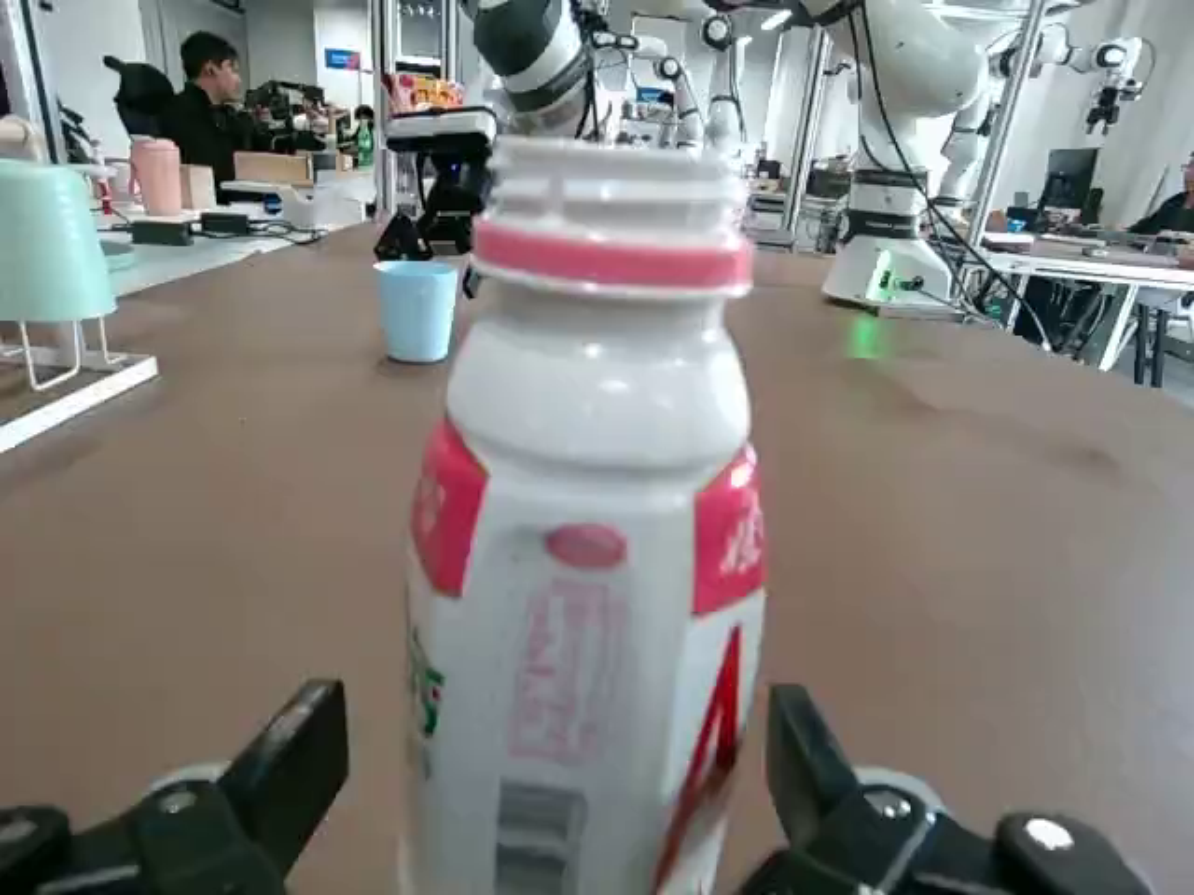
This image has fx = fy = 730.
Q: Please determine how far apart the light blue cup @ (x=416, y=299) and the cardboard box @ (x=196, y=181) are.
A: It comes to 138.6 centimeters.
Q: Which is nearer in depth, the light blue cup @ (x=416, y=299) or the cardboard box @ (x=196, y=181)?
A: It looks like the light blue cup is nearer.
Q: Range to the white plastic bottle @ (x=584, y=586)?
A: I'd estimate 9.7 centimeters.
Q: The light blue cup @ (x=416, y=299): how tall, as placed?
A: It's 8.2 centimeters tall.
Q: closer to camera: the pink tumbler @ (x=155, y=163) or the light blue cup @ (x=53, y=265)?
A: The light blue cup is in front.
